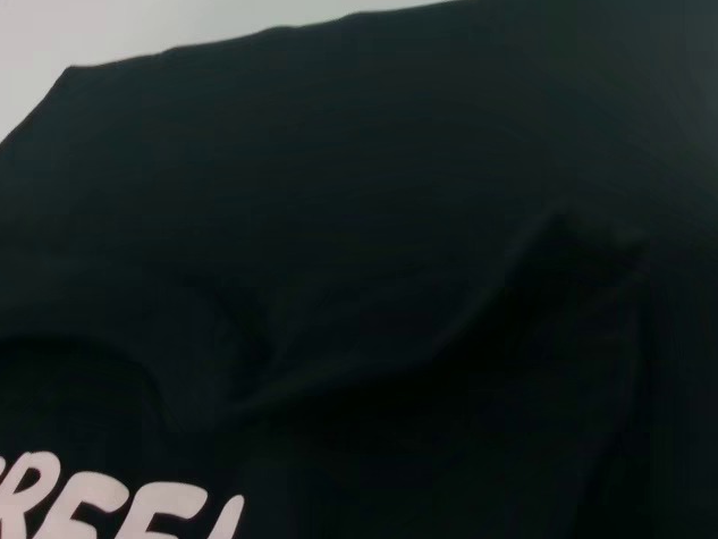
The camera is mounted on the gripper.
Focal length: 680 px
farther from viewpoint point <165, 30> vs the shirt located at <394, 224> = point <165, 30>
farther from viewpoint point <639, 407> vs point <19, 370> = point <19, 370>
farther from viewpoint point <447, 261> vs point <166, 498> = point <447, 261>
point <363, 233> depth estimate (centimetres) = 35.8
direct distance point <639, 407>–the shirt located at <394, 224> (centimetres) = 15.6
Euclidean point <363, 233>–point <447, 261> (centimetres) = 5.4
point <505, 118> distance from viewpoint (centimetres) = 38.5
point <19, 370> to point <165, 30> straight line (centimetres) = 38.3
